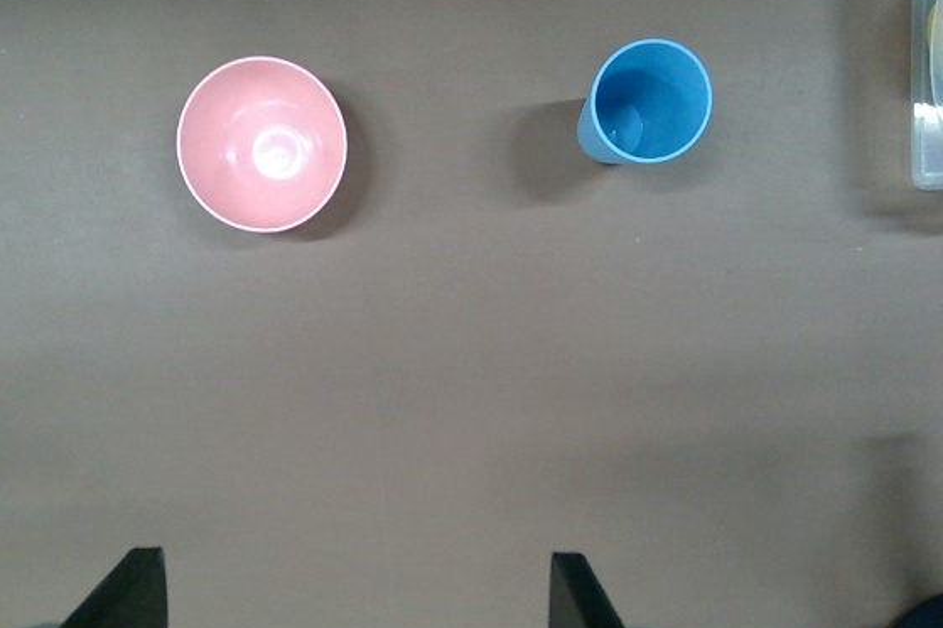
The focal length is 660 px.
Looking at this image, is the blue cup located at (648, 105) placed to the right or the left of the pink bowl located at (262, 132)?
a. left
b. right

b. right

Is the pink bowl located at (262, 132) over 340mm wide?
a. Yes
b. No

b. No

